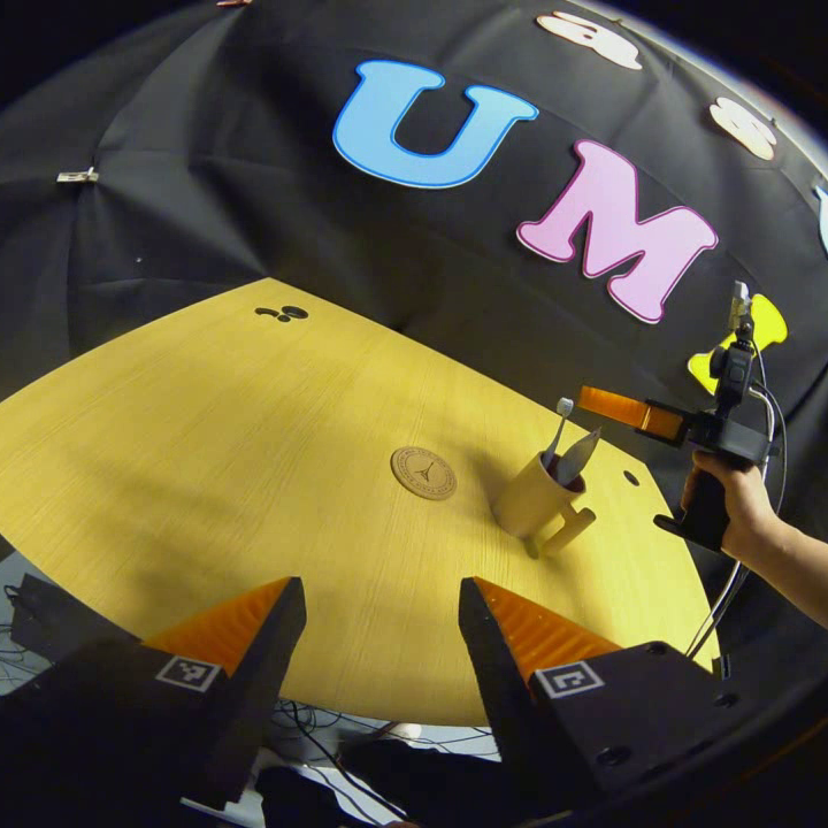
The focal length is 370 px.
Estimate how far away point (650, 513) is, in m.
0.645
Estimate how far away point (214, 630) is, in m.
0.093
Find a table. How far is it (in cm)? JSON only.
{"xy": [171, 461], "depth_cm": 29.5}
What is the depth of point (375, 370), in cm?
60.4
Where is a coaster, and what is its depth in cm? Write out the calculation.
Pixel: (423, 473)
Opposite edges: (392, 454), (454, 491)
Size in pixels = sqrt((454 - 392)^2 + (491 - 454)^2) = 72 px
Actual size: about 9.2 cm
Distance = focal length * actual size / size in pixels = 370 * 9.2 / 72 = 47.3 cm
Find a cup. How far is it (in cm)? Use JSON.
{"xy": [531, 501], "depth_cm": 40.0}
